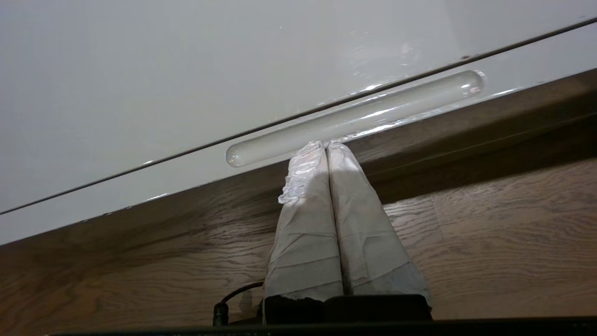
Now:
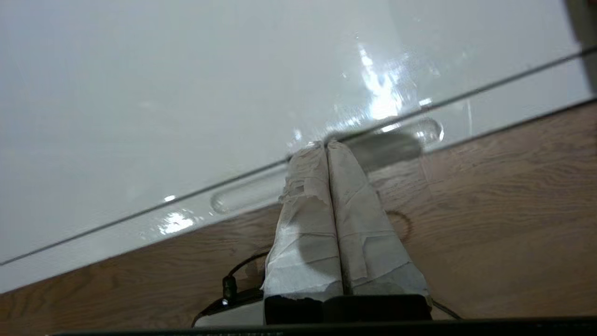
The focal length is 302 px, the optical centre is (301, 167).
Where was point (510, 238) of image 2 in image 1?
[528, 291]
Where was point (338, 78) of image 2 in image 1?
[380, 18]
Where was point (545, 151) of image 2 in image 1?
[564, 200]
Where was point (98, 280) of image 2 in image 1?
[81, 301]
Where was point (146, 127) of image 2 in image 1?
[172, 63]
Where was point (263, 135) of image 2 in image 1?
[294, 75]
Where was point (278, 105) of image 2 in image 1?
[314, 44]
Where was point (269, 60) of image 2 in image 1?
out of view
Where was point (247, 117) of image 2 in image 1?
[280, 55]
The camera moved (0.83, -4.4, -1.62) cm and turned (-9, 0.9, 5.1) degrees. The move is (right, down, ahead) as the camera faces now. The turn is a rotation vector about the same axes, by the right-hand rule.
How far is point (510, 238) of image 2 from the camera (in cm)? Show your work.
Match in image 1: (528, 291)
Lens distortion: small
Corrected for the turn = (528, 291) rotated by (9, -0.9, -5.1) degrees = (518, 219)
Shift in y = 219 − 238 = -19 px
Pixels from centre = 219 − 167 = 52 px
Depth = (focal length × move down − pixels from centre × move ahead) ÷ shift = (302 × (-4.4) − 52 × (-1.62)) ÷ (-19) = (-1328.8 − (-84.24)) ÷ (-19) = -1244.56 ÷ (-19) = 65.5 cm
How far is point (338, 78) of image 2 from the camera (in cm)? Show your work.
Match in image 1: (380, 18)
Lens distortion: small
Corrected for the turn = (380, 18) rotated by (9, -0.9, -5.1) degrees = (365, -53)
Shift in y = -53 − 78 = -131 px
Pixels from centre = -53 − 167 = -220 px
Depth = (focal length × move down − pixels from centre × move ahead) ÷ shift = (302 × (-4.4) − (-220) × (-1.62)) ÷ (-131) = (-1328.8 − 356.4) ÷ (-131) = -1685.2 ÷ (-131) = 12.9 cm
